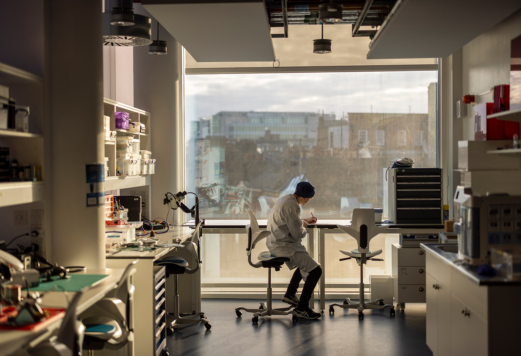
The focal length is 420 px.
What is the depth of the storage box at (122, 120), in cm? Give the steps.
Edge pixels: (122, 111), (122, 129)
Physical size ≈ 16.4 cm
Size in pixels = 129 - 111 = 18 px
Depth = focal length × physical size / size in pixels = 420 × 16.4 / 18 = 382.7 cm
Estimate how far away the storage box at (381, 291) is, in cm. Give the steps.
Edge pixels: (384, 275), (384, 303)
Physical size ≈ 33.4 cm
Size in pixels = 303 - 275 = 28 px
Depth = focal length × physical size / size in pixels = 420 × 33.4 / 28 = 501.0 cm
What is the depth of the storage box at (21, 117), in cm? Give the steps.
Edge pixels: (23, 105), (21, 131)
Physical size ≈ 16.3 cm
Size in pixels = √((23 - 21)² + (131 - 105)²) = 26 px
Depth = focal length × physical size / size in pixels = 420 × 16.3 / 26 = 263.3 cm
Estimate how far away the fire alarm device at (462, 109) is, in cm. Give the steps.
Edge pixels: (461, 99), (461, 117)
Physical size ≈ 21.2 cm
Size in pixels = 117 - 99 = 18 px
Depth = focal length × physical size / size in pixels = 420 × 21.2 / 18 = 494.7 cm
